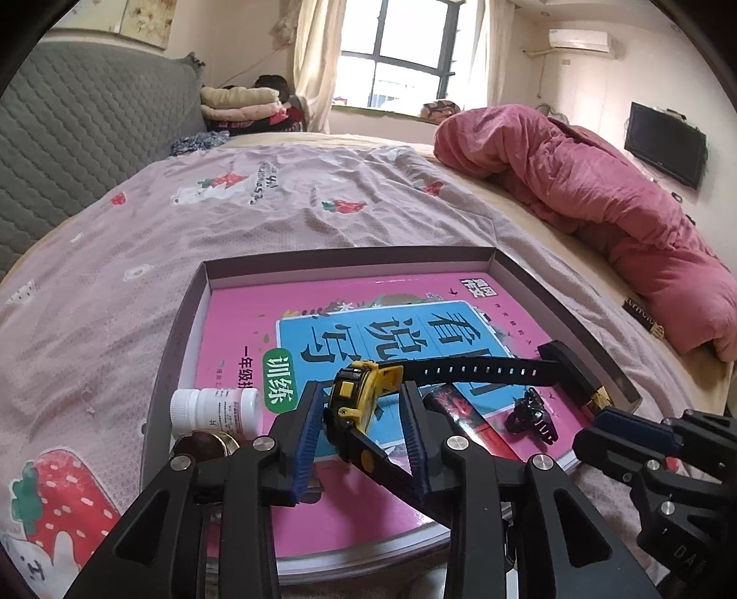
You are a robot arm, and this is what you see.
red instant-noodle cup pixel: not in this picture
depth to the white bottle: 11.7 centimeters
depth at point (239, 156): 62.4 centimeters
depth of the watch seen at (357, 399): 11.6 centimeters
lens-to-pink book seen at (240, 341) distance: 18.8 centimeters
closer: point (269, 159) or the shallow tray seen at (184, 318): the shallow tray seen at (184, 318)
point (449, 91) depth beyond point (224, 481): 257.6 centimeters
